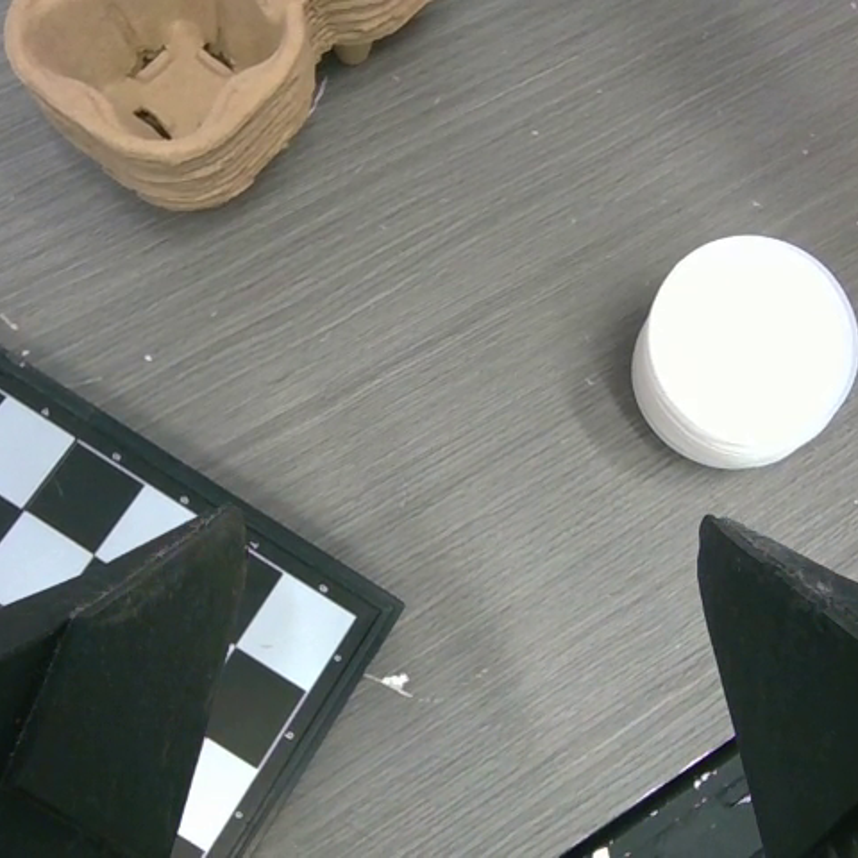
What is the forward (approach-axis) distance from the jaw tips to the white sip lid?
15.5 cm

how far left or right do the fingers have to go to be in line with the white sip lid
right by 11.5 cm

